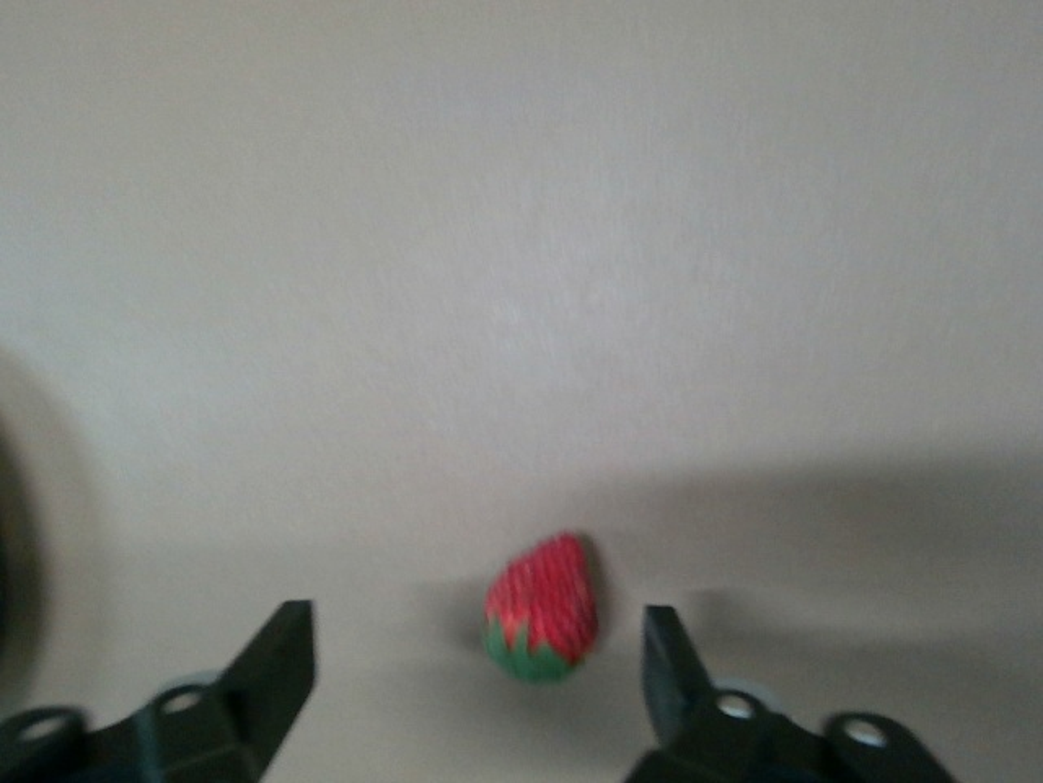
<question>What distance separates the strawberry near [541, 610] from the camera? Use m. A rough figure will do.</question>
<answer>Roughly 0.17 m from the viewpoint.</answer>
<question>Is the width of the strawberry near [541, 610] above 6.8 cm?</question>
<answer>No</answer>
